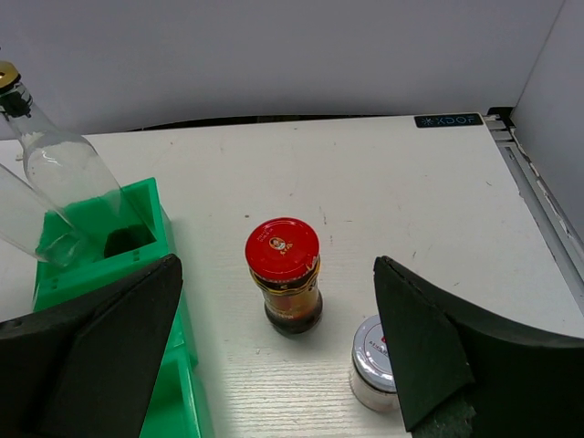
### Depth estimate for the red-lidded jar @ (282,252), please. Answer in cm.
31.2 centimetres

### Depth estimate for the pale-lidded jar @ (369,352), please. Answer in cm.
29.2 centimetres

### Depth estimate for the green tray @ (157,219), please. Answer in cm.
42.4 centimetres

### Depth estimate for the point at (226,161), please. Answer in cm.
59.6 centimetres

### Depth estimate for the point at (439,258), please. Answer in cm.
44.7 centimetres

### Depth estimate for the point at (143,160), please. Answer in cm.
61.8 centimetres

